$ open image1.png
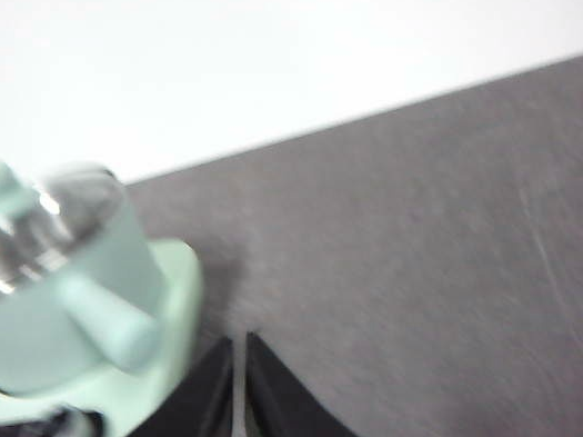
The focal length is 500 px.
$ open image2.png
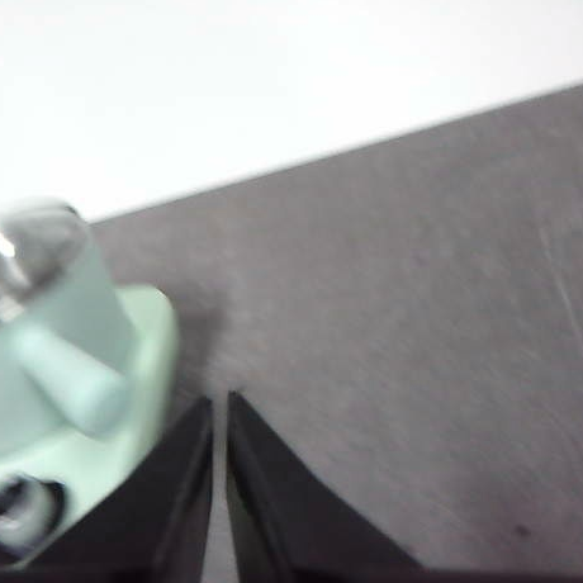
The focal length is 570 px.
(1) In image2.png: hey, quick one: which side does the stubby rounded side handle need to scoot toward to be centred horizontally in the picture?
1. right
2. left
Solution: 1.
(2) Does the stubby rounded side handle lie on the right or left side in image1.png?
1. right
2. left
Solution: 2.
